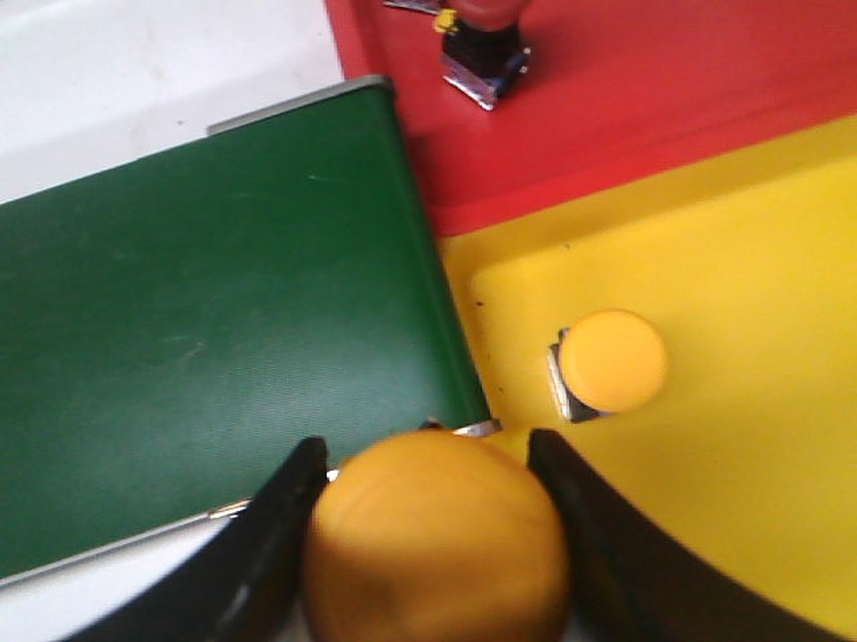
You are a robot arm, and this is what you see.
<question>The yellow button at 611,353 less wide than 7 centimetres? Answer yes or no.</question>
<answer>yes</answer>
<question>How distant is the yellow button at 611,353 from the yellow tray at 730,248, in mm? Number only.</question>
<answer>125</answer>
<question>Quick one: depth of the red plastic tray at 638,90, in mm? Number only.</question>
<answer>342</answer>
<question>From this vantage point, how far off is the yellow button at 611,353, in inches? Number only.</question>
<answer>9.4</answer>
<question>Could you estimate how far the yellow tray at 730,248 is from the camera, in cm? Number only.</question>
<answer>32.2</answer>
